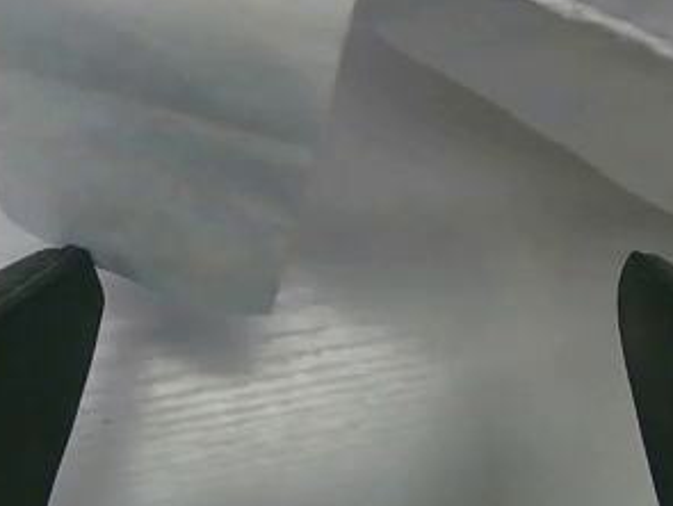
- What depth does the camera see the spot @ (149, 103) at? Give it in centimetres.
- around 12.1 centimeters
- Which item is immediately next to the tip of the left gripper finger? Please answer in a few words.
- A pale, greyish sheet-like material
- How far is it from the spot at pixel (261, 488) over to the spot @ (149, 103)? Give it in centimetres.
- around 11.3 centimeters
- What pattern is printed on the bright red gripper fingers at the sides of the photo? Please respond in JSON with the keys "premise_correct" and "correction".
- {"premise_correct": false, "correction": "The gripper fingers are not bright red; they are dark, nearly black, and show no printed pattern."}
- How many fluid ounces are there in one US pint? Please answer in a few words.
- 16 US fluid ounces
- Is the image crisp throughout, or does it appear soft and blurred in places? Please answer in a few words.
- Soft and blurred in places
